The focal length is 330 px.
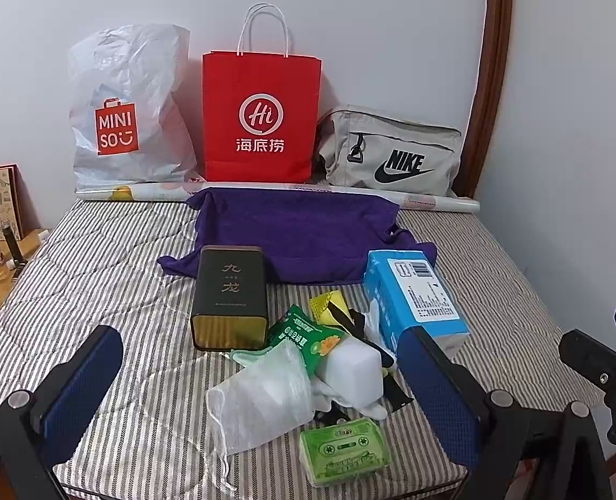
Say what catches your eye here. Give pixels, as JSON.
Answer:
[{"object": "white mesh pouch", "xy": [261, 398]}]

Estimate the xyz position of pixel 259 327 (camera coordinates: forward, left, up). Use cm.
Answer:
(33.5, 5.0, -8.1)

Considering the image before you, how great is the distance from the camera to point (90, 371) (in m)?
0.076

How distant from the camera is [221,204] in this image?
57.0cm

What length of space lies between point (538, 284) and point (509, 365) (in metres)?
0.397

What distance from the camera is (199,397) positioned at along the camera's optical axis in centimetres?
30.0

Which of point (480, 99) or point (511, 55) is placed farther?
point (480, 99)

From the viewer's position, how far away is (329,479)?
0.750ft

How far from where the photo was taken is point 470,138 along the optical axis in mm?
826

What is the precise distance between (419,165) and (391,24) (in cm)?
35.0

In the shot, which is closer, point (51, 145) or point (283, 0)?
point (283, 0)

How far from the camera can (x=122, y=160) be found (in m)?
0.520

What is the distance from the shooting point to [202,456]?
249 mm

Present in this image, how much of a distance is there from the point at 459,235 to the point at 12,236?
1.035 meters

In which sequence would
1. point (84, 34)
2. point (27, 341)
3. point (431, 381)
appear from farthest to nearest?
point (84, 34)
point (27, 341)
point (431, 381)

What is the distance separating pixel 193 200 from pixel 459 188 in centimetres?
75.9

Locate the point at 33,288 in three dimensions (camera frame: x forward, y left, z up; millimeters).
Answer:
(353, 394, -63)

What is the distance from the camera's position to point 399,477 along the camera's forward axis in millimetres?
258
